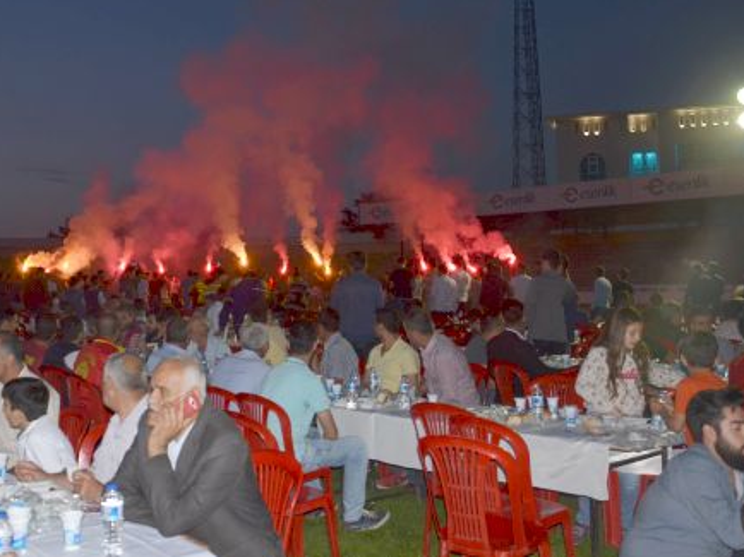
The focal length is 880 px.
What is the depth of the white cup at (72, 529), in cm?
313.1
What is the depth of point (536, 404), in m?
5.922
